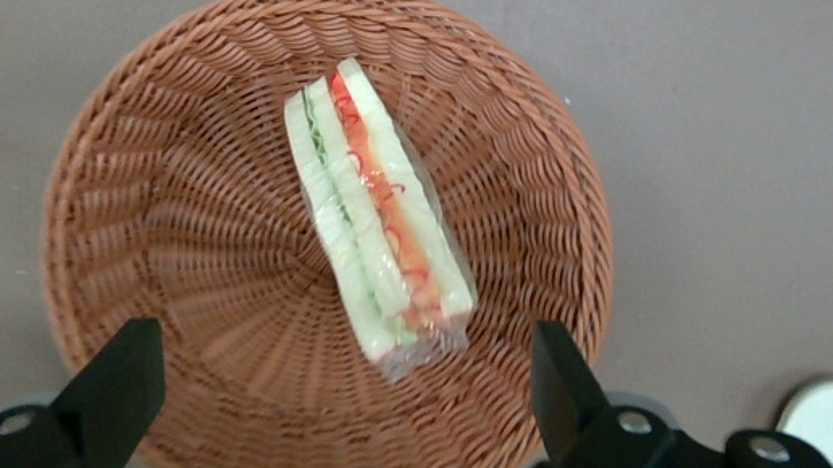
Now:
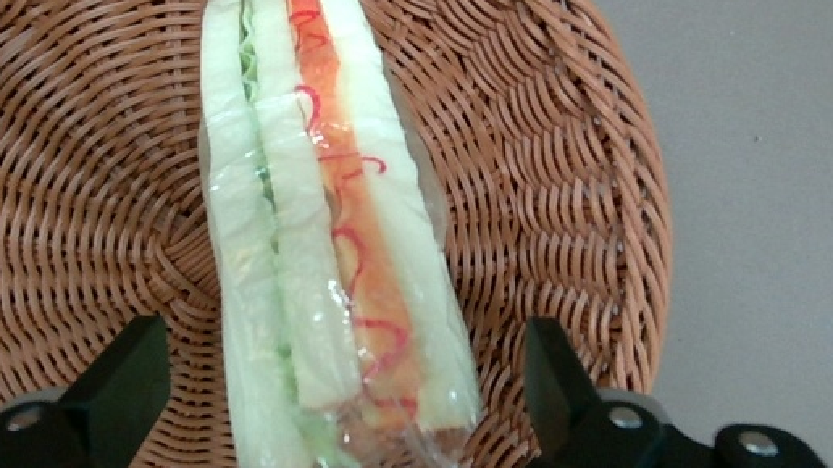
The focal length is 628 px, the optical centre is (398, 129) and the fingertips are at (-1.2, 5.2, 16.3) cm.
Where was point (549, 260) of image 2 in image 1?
[537, 210]
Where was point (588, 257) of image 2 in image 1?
[556, 204]
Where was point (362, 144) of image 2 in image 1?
[389, 178]
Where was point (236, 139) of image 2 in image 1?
[323, 190]
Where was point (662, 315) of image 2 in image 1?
[609, 237]
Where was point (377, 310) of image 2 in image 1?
[411, 265]
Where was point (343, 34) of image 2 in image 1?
[366, 112]
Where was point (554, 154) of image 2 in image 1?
[519, 143]
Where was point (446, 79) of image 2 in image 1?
[443, 110]
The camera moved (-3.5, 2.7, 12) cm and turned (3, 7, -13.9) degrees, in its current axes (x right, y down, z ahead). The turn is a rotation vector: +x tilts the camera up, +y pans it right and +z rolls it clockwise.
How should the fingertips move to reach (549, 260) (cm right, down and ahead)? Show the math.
In image 1: (537, 210)
Lens distortion: small
Without the rotation = (537, 210) rotated by (-3, -7, 13.9) degrees = (433, 263)
Parallax in x = 433 - 549 = -116 px
Pixels from centre = 433 - 398 = 35 px
Depth = (focal length * move right - pixels from centre * move ahead) / parallax = (628 * (-3.5) - 35 * 12) / (-116) = (-2198 - 420) / (-116) = -2618 / (-116) = 22.6 cm
Right of the camera = (x - centre x) * depth / focal length = (549 - 398) * 22.6 / 628 = 5.4 cm
Down from the camera = (y - centre y) * depth / focal length = (260 - 129) * 22.6 / 628 = 4.7 cm
From the fingertips = (right, down, depth) - fingertips = (5.4, 4.7, 22.6) - (-1.2, 5.2, 16.3) = (6.6, -0.5, 6.3) cm
If I closed now, would that point be between the fingertips? no
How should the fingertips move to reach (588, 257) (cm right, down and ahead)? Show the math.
In image 1: (556, 204)
Lens distortion: small
Without the rotation = (556, 204) rotated by (-3, -7, 13.9) degrees = (452, 262)
Parallax in x = 452 - 588 = -136 px
Pixels from centre = 452 - 398 = 54 px
Depth = (focal length * move right - pixels from centre * move ahead) / parallax = (628 * (-3.5) - 54 * 12) / (-136) = (-2198 - 648) / (-136) = -2846 / (-136) = 20.9 cm
Right of the camera = (x - centre x) * depth / focal length = (588 - 398) * 20.9 / 628 = 6.3 cm
Down from the camera = (y - centre y) * depth / focal length = (257 - 129) * 20.9 / 628 = 4.3 cm
From the fingertips = (right, down, depth) - fingertips = (6.3, 4.3, 20.9) - (-1.2, 5.2, 16.3) = (7.5, -0.9, 4.6) cm
If I closed now, would that point be between the fingertips? no
